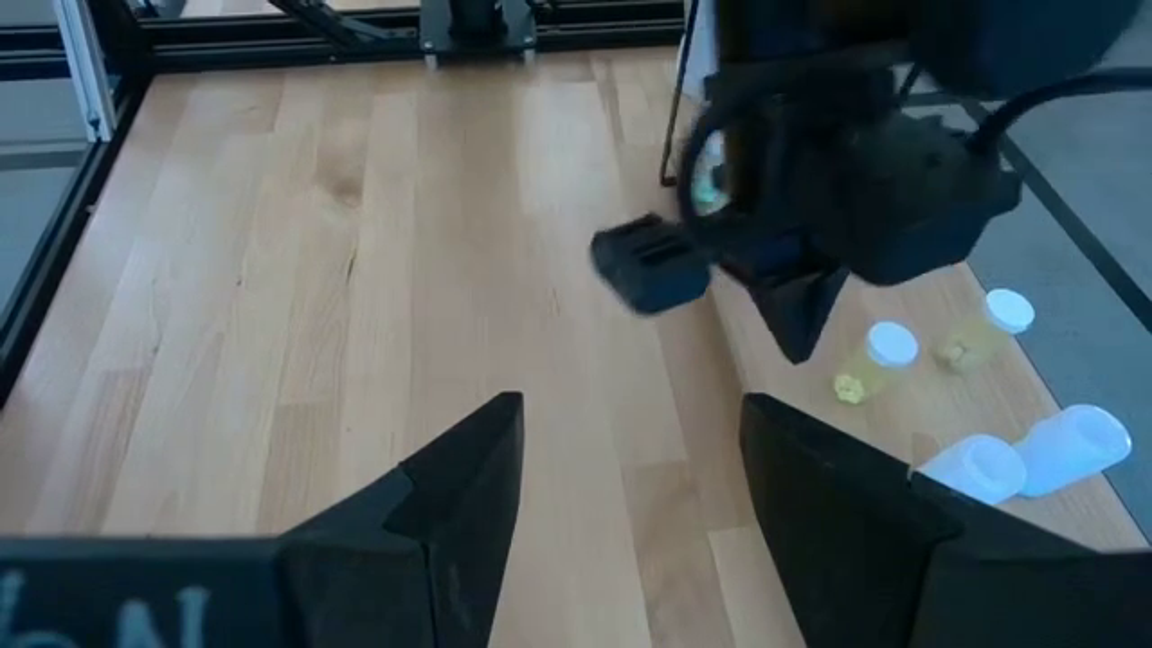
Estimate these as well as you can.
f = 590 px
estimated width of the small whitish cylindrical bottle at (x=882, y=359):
1.0 inches.
